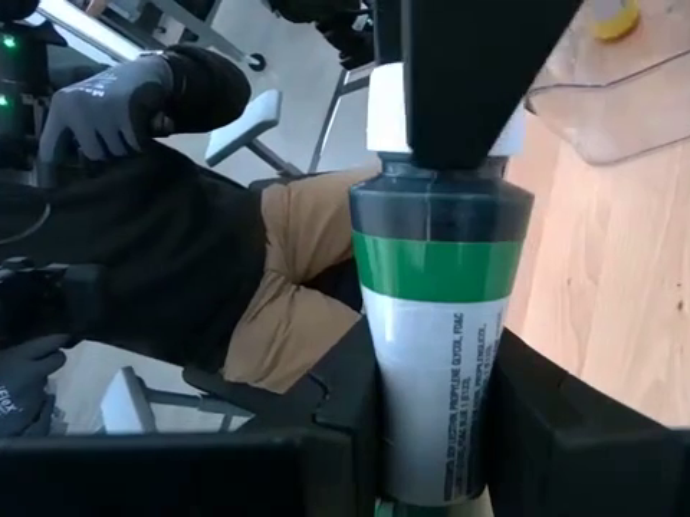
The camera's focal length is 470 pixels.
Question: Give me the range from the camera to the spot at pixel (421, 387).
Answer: Approximately 76 millimetres.

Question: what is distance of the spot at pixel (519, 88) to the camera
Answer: Approximately 62 millimetres.

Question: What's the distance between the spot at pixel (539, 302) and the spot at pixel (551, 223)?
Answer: Approximately 62 millimetres.

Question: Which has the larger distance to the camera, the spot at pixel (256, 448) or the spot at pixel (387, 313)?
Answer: The spot at pixel (387, 313).

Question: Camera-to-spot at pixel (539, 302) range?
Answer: Approximately 323 millimetres.

